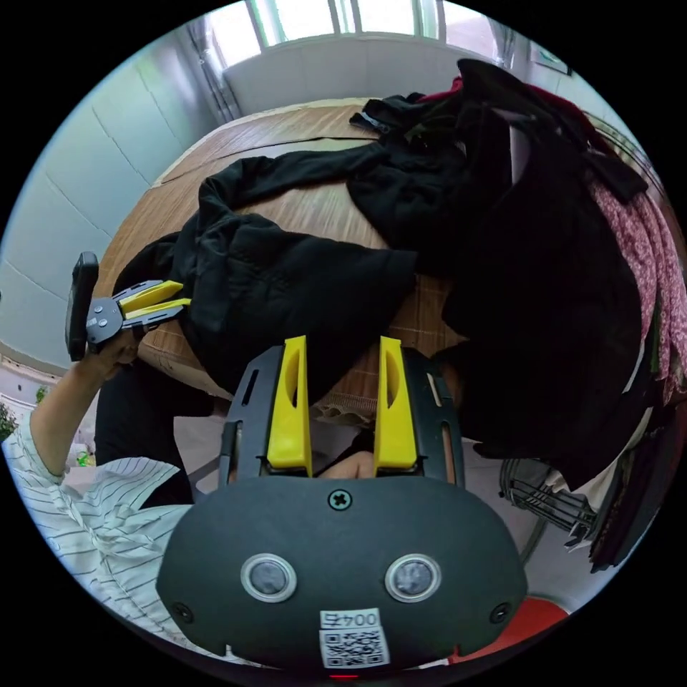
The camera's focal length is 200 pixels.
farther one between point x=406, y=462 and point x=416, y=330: point x=416, y=330
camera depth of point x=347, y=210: 32.9 cm
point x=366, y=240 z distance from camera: 30.6 cm
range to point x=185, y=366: 28.2 cm
